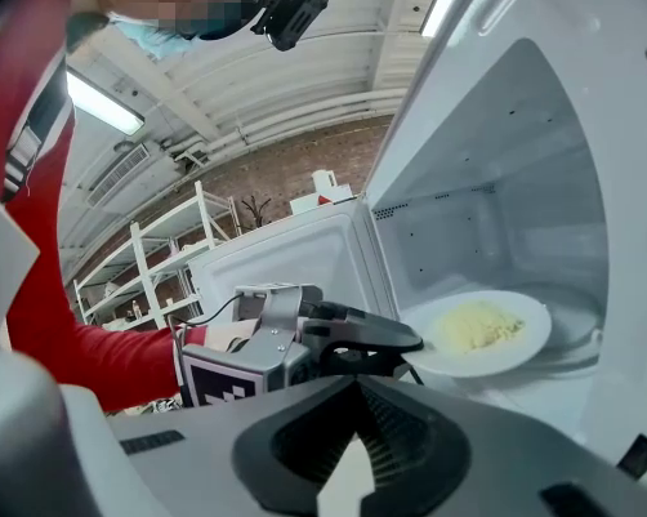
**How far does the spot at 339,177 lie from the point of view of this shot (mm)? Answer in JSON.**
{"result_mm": 1950}

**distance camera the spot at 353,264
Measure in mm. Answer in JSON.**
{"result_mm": 300}

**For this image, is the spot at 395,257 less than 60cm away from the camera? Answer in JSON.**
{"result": true}

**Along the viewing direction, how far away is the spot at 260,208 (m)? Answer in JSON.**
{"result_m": 2.012}

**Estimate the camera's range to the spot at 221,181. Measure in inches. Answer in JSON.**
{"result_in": 81.7}

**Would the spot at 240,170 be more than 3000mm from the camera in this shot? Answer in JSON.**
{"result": false}

